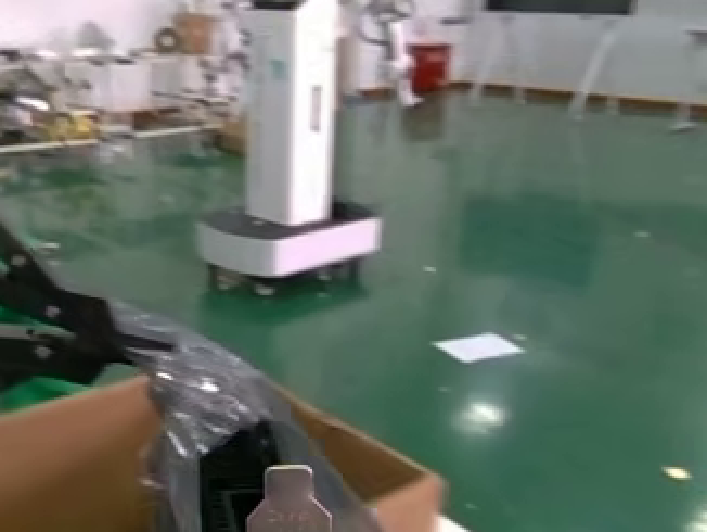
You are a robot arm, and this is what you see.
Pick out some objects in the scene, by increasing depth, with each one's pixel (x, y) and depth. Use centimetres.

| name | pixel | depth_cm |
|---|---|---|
| white paper sheet | [467, 350] | 288.9 |
| brown cardboard box | [233, 133] | 572.5 |
| brown cardboard box | [196, 31] | 582.1 |
| red bin | [430, 61] | 706.7 |

